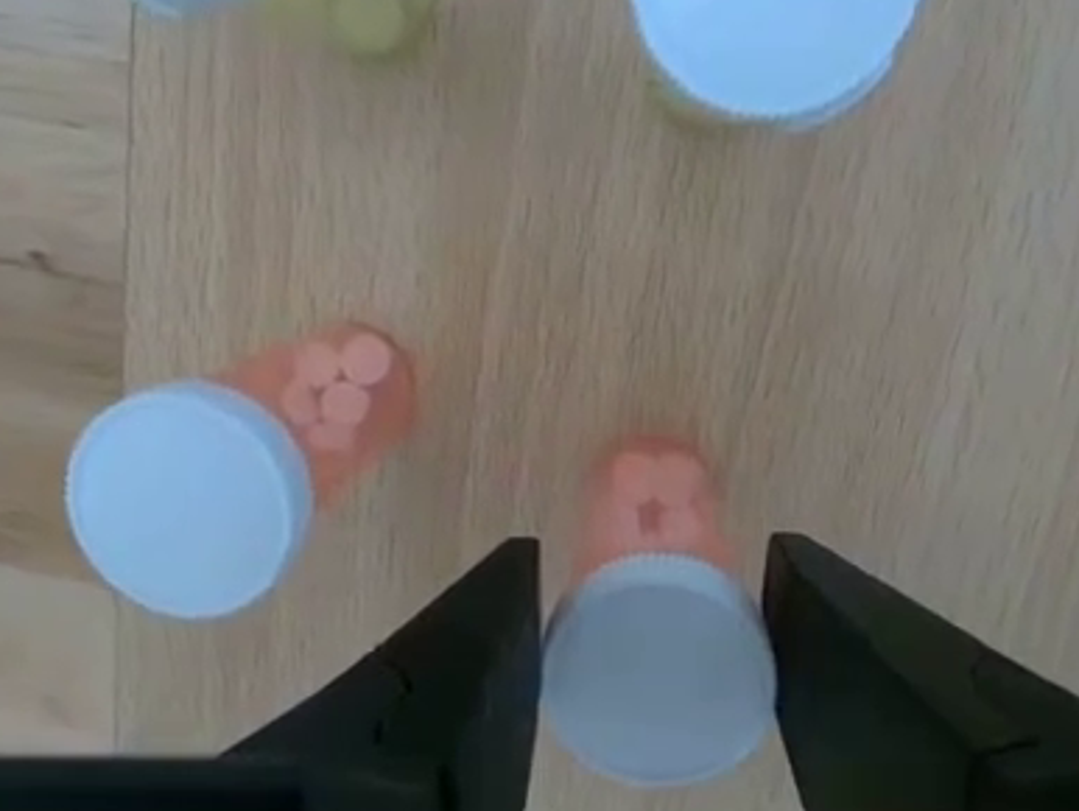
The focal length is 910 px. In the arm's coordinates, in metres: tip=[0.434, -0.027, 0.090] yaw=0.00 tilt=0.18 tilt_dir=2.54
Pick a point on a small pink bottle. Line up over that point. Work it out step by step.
Small pink bottle: pixel (647, 647)
Where the gripper would land: (652, 576)
Offset right in the image ~ 0.000 m
Offset up in the image ~ -0.003 m
Image right, in the arm's axes = (cos(yaw), sin(yaw)) = (cos(0.00), sin(0.00)) = (1.000, 0.000)
Image up, in the arm's axes = (-sin(yaw), cos(yaw)) = (0.000, 1.000)
Move = offset right * image right + offset up * image up = 0.000 * (1.000, 0.000) + (-0.003) * (0.000, 1.000) = (0.000, -0.003) m
New position = tip + move = (0.434, -0.027) + (0.000, -0.003) = (0.434, -0.030) m
Length of the move = sqrt(0.000**2 + (-0.003)**2) = 0.003 m
Lined up to begin with (within 0.02 m)? 0.003 < 0.02, so yes
